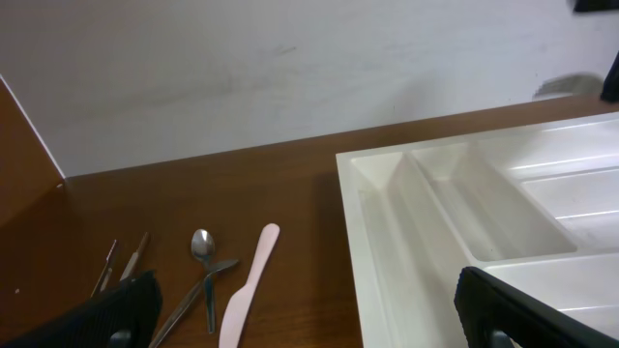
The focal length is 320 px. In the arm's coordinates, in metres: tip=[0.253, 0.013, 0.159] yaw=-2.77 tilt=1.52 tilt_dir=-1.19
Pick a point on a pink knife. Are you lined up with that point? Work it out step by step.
Pink knife: pixel (237, 308)
Where the gripper would land if it went straight down: below the picture
Offset right in the picture ≈ -0.100 m
Offset up in the picture ≈ 0.132 m
Picture right, in the arm's axes = (cos(yaw), sin(yaw)) = (cos(-2.77), sin(-2.77)) = (-0.932, -0.363)
Picture up, in the arm's axes = (-sin(yaw), cos(yaw)) = (0.363, -0.932)
Move = offset right · picture right + offset up · picture up = -0.100 · (-0.932, -0.363) + 0.132 · (0.363, -0.932) = (0.141, -0.087) m
New position = tip + move = (0.253, 0.013) + (0.141, -0.087) = (0.394, -0.074) m
Length of the move = √(0.141² + (-0.087)²) = 0.166 m
Lined up (within 0.02 m)? 0.166 ≥ 0.02, so no
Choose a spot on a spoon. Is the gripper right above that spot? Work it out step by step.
Spoon: pixel (203, 245)
Where the gripper would land if it went straight down: below the picture
Offset right in the picture ≈ -0.154 m
Offset up in the picture ≈ 0.213 m
Picture right, in the arm's axes = (cos(yaw), sin(yaw)) = (cos(-2.77), sin(-2.77)) = (-0.932, -0.363)
Picture up, in the arm's axes = (-sin(yaw), cos(yaw)) = (0.363, -0.932)
Move = offset right · picture right + offset up · picture up = -0.154 · (-0.932, -0.363) + 0.213 · (0.363, -0.932) = (0.221, -0.143) m
New position = tip + move = (0.253, 0.013) + (0.221, -0.143) = (0.474, -0.130) m
Length of the move = √(0.221² + (-0.143)²) = 0.263 m
Lined up (within 0.02 m)? 0.263 ≥ 0.02, so no
